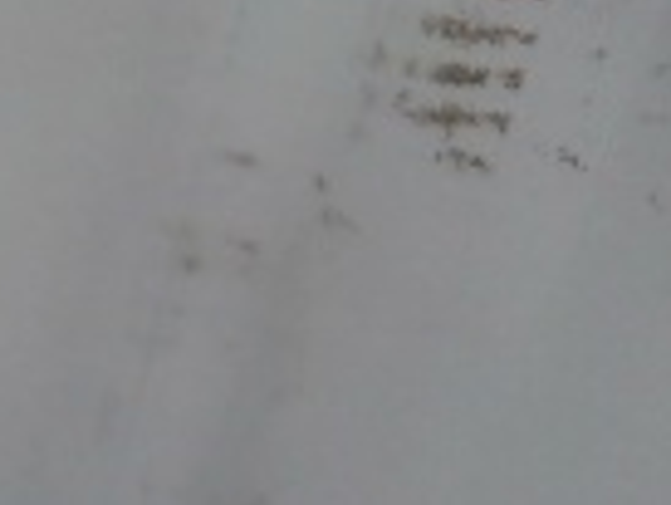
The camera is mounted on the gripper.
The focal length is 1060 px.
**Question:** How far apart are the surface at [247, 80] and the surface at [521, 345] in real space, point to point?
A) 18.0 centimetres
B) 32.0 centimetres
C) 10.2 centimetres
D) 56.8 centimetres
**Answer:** C)

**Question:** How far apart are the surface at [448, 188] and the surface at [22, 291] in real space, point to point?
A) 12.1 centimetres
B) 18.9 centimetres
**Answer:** A)

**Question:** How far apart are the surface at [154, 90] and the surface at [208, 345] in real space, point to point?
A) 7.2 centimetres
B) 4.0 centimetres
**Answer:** A)

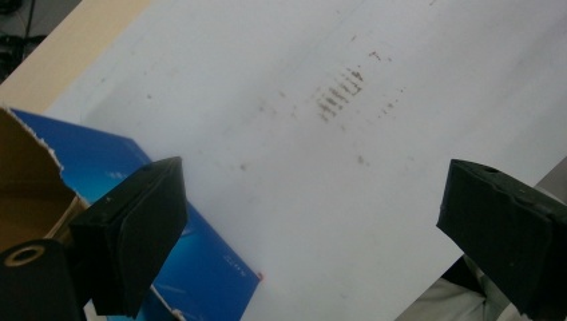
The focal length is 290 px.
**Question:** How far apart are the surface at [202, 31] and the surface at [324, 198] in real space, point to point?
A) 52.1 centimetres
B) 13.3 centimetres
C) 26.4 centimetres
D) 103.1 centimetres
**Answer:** C)

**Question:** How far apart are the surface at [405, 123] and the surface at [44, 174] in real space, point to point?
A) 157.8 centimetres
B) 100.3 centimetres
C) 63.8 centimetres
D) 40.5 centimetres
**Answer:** D)

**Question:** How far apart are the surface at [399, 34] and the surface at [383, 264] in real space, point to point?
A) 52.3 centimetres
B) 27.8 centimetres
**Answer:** B)

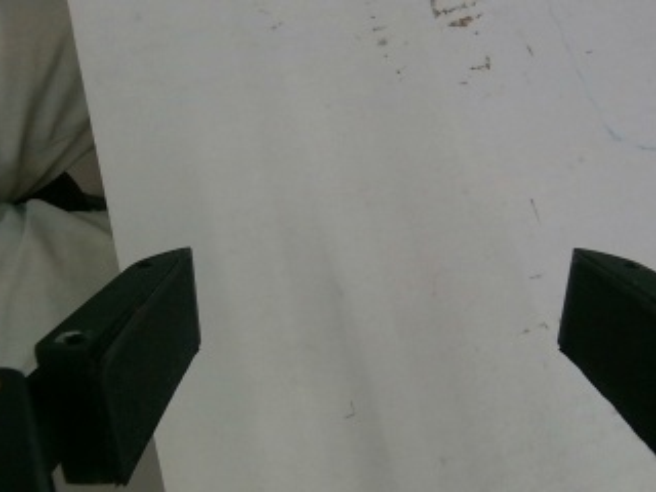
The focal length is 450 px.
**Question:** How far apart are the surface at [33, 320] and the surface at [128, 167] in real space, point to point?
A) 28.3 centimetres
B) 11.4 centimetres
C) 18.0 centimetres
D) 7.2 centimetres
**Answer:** C)

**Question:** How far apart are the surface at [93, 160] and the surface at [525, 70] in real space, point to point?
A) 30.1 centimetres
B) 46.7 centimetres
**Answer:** B)

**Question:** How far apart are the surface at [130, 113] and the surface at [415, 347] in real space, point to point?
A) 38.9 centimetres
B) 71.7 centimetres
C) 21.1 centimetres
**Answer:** C)

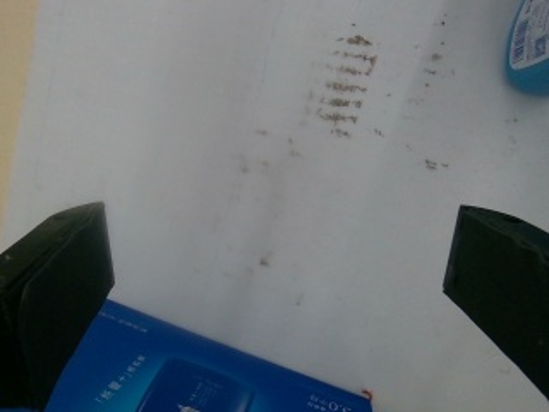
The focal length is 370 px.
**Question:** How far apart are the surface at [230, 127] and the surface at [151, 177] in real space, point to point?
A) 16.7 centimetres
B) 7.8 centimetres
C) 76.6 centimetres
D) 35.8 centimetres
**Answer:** B)

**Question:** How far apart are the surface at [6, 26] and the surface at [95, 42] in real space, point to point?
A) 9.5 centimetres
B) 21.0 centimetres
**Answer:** A)

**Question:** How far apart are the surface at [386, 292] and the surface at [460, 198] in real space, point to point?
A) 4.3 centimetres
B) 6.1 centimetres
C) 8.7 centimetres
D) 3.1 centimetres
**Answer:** C)

